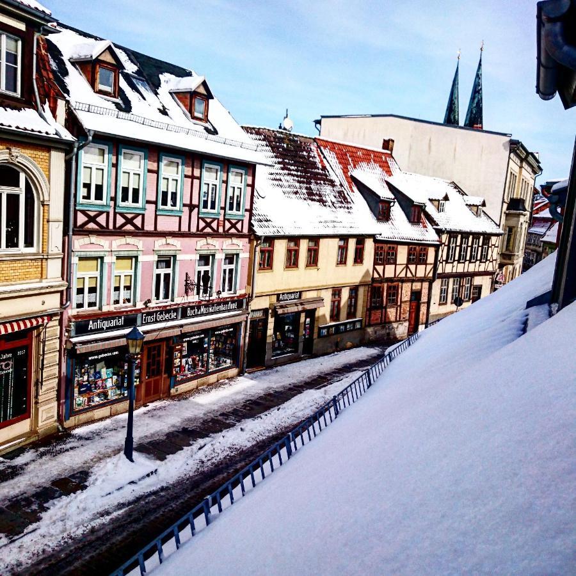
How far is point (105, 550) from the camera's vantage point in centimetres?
984

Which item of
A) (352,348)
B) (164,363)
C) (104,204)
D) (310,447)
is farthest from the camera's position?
(352,348)

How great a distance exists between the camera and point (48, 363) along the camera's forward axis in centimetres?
1393

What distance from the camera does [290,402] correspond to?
1830cm

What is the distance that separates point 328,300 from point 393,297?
5.71m

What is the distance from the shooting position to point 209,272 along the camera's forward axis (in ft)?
62.8

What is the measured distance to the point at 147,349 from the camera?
1730cm

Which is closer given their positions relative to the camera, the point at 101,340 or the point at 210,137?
the point at 101,340

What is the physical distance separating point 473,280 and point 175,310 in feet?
78.9

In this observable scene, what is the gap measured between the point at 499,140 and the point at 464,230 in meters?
9.09

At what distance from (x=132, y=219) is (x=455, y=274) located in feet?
76.8

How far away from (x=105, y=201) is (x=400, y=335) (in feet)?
66.5

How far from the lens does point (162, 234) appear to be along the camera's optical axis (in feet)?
55.5

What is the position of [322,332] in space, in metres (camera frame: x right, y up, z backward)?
(1.66, -2.11, -25.33)

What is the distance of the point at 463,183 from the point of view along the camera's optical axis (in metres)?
39.1

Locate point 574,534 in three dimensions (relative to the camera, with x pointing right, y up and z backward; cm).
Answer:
(142, -122, -263)

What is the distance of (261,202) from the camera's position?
22.2 metres

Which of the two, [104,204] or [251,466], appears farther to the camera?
[104,204]

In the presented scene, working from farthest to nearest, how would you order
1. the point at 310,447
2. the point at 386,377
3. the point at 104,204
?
the point at 104,204
the point at 386,377
the point at 310,447

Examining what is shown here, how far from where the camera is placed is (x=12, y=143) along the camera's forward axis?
39.9ft

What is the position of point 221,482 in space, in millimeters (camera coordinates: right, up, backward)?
(-1583, -4612, -12609)

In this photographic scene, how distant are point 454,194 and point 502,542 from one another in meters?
36.1

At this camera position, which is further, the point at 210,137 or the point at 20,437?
the point at 210,137
